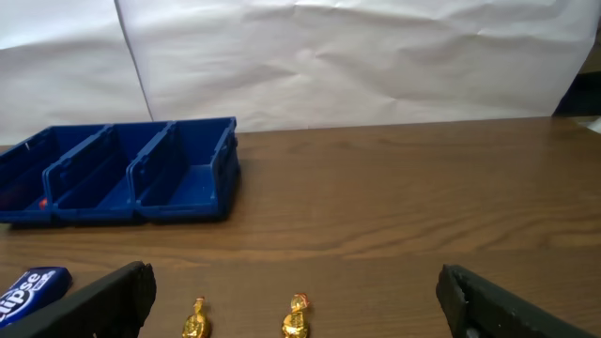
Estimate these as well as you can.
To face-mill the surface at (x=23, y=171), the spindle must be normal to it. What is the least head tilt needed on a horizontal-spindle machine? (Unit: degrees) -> 2
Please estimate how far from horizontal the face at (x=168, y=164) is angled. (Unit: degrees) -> 87
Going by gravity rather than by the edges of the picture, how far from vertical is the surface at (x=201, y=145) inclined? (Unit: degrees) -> 3
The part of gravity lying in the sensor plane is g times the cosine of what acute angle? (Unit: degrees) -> 30
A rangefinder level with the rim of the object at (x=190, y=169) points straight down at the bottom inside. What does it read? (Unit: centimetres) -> 7.9
